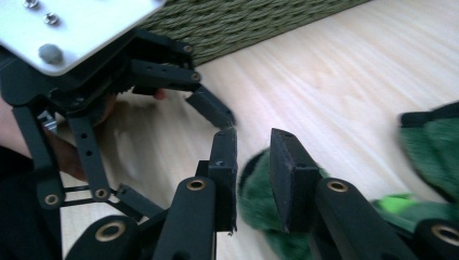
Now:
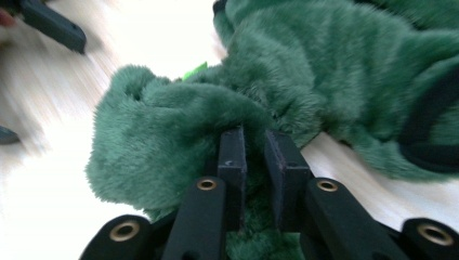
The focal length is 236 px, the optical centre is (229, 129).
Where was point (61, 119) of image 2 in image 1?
hidden
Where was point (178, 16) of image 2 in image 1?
[324, 109]
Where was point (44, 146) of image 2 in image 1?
hidden
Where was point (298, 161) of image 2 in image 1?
on the gripper
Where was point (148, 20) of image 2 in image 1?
[293, 107]
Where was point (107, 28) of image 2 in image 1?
[252, 107]
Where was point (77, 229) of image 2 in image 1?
out of view
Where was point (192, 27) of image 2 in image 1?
[340, 126]
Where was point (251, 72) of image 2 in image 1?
hidden
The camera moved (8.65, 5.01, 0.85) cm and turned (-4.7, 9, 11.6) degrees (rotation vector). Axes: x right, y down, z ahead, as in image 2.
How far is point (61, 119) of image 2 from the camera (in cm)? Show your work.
Same point in image 1: hidden, so can't triangulate
Depth ≈ 16.2 cm
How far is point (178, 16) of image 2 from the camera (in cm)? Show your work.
Same point in image 1: (324, 109)
Lens distortion: small
Corrected for the turn = (324, 109) rotated by (4.7, -9, -11.6) degrees = (277, 76)
Shift in x = 277 - 178 = 99 px
Pixels from centre = 277 - 229 = 48 px
Depth = (focal length · move right - pixels from centre · move ahead) / shift = (236 · 8.65 - 48 · 0.85) / 99 = (2041.4 - 40.8) / 99 = 2000.6 / 99 = 20.2 cm
